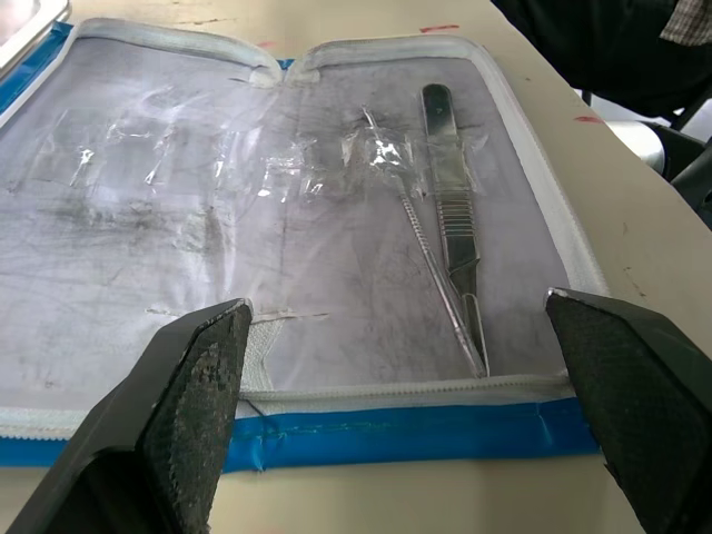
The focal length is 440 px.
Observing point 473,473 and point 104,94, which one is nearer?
point 473,473

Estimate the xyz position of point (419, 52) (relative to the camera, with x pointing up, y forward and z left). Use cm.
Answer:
(8.5, 17.6, -2.5)

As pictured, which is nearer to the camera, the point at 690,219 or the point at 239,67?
the point at 690,219

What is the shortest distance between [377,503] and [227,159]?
105 millimetres

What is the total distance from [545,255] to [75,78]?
6.97 inches

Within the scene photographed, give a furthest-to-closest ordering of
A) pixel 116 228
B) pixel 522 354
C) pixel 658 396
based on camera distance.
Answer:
pixel 116 228, pixel 522 354, pixel 658 396

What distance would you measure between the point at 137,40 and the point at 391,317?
165 mm

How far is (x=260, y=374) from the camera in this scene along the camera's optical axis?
94mm

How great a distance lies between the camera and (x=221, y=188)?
0.13 m

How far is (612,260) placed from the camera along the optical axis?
11.6 cm

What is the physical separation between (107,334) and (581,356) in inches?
3.98

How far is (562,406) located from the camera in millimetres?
87

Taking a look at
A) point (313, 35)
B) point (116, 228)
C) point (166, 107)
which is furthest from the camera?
point (313, 35)

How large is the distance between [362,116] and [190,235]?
72mm

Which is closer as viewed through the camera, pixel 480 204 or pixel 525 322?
pixel 525 322

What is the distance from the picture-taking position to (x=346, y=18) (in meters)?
0.23

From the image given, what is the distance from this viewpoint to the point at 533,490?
7.9 centimetres

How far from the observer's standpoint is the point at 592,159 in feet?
0.47

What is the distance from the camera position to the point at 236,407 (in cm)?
8.5

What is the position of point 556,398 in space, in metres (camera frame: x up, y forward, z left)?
(-0.027, 0.088, -0.040)

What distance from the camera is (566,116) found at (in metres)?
0.16

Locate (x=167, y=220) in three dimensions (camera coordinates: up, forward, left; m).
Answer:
(0.012, 0.120, 0.052)

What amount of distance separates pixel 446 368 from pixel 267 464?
4.1 cm
